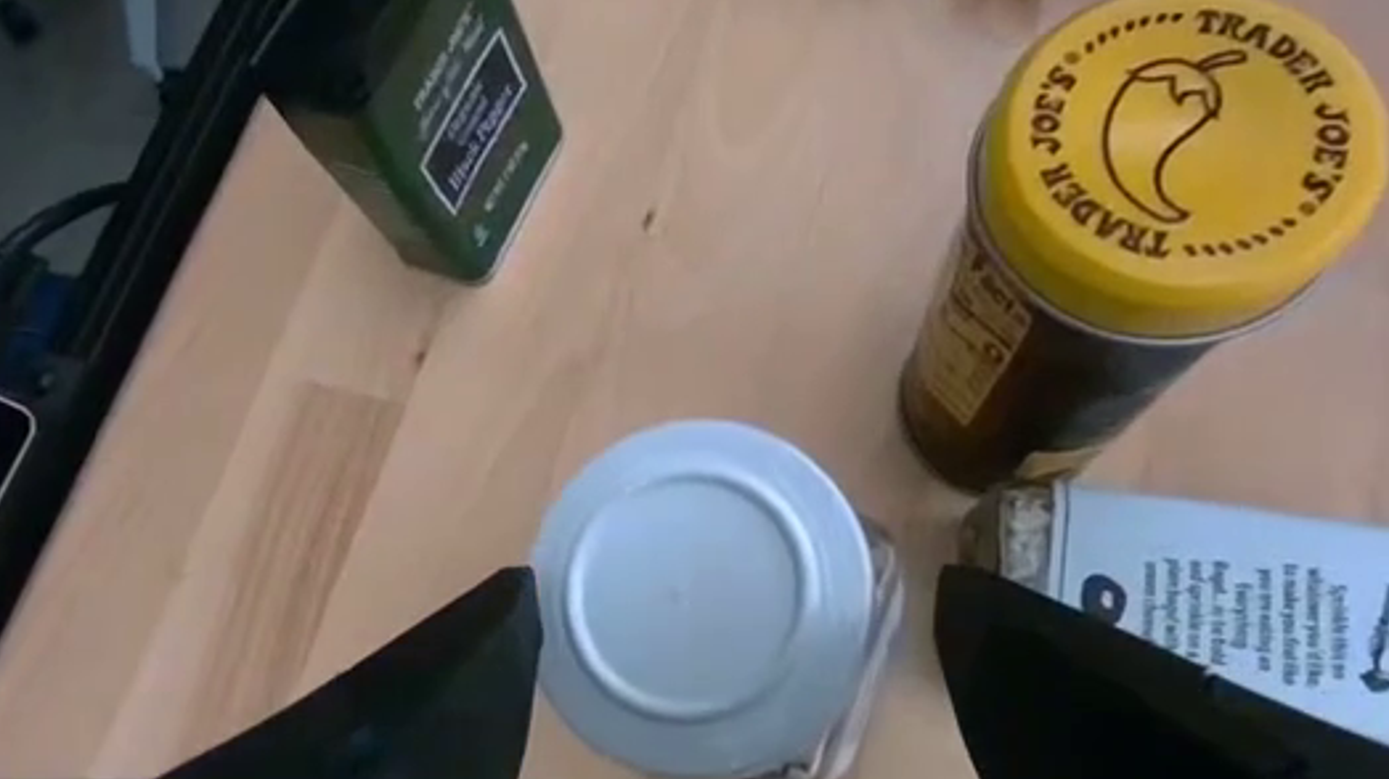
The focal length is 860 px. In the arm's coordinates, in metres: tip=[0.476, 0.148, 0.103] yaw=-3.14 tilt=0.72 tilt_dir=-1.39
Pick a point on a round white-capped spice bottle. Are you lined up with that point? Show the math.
Round white-capped spice bottle: pixel (714, 565)
Spot straight below the gripper: (730, 606)
Error right in the image ≈ -0.002 m
Error up in the image ≈ 0.005 m
Image right, in the arm's axes = (cos(yaw), sin(yaw)) = (cos(-3.14), sin(-3.14)) = (-1.000, -0.002)
Image up, in the arm's axes = (-sin(yaw), cos(yaw)) = (0.002, -1.000)
Move = error right × image right + error up × image up = -0.002 × (-1.000, -0.002) + 0.005 × (0.002, -1.000) = (0.002, -0.005) m
Target = tip + move = (0.476, 0.148) + (0.002, -0.005) = (0.478, 0.143) m
Length of the move = √(0.002² + (-0.005)²) = 0.005 m
Lined up (within 0.02 m)? 0.005 < 0.02, so yes
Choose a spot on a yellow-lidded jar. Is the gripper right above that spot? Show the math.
Yellow-lidded jar: pixel (1180, 155)
Spot straight below the gripper: (730, 606)
Error right in the image ≈ 0.062 m
Error up in the image ≈ 0.057 m
Image right, in the arm's axes = (cos(yaw), sin(yaw)) = (cos(-3.14), sin(-3.14)) = (-1.000, -0.002)
Image up, in the arm's axes = (-sin(yaw), cos(yaw)) = (0.002, -1.000)
Move = error right × image right + error up × image up = 0.062 × (-1.000, -0.002) + 0.057 × (0.002, -1.000) = (-0.062, -0.057) m
Target = tip + move = (0.476, 0.148) + (-0.062, -0.057) = (0.414, 0.091) m
Length of the move = √((-0.062)² + (-0.057)²) = 0.084 m
Lined up (within 0.02 m)? 0.084 ≥ 0.02, so no
